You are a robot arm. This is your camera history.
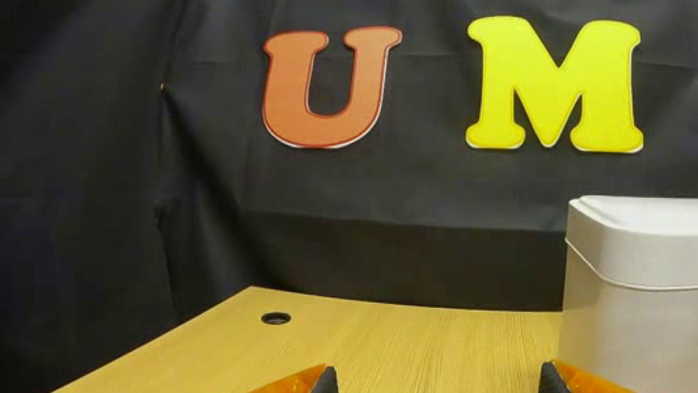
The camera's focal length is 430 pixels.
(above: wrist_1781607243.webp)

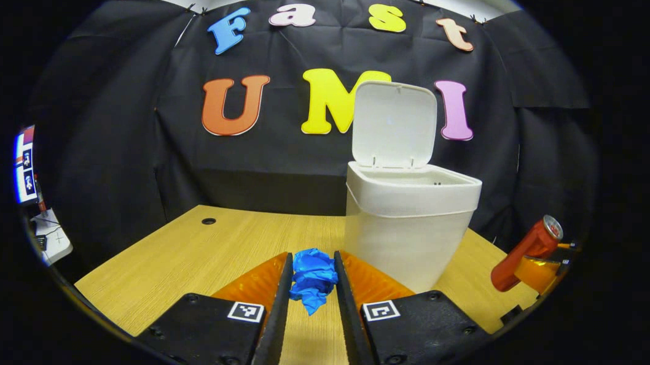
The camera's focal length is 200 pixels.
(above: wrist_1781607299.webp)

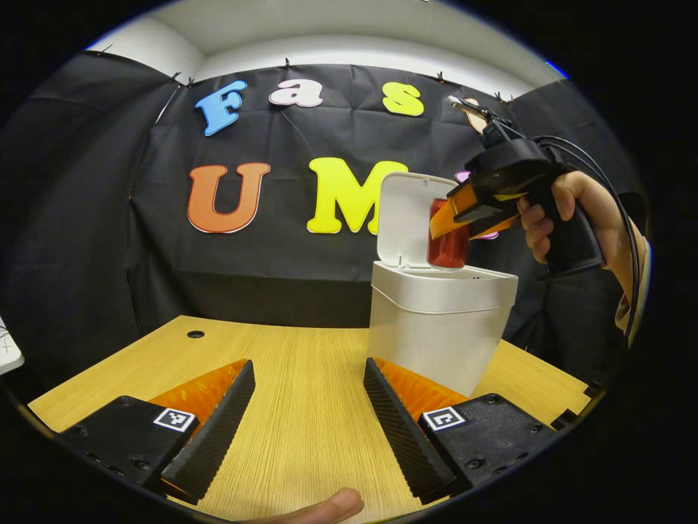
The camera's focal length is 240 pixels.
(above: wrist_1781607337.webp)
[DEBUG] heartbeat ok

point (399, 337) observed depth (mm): 285
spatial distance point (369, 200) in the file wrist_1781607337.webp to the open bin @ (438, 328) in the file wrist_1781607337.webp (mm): 620
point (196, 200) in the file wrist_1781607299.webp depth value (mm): 746
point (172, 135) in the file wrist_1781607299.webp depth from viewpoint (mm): 646
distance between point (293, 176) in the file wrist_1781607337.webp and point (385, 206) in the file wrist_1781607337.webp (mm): 459
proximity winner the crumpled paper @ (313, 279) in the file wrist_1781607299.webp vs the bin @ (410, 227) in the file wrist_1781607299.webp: crumpled paper
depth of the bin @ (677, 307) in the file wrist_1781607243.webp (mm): 212
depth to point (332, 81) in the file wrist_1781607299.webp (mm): 679
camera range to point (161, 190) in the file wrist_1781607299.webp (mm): 695
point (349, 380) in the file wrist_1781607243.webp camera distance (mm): 494
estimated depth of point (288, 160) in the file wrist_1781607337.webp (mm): 737
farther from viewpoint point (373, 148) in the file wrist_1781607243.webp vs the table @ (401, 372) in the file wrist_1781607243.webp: point (373, 148) in the file wrist_1781607243.webp
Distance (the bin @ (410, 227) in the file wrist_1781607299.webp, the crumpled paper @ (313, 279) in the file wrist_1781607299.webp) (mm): 157
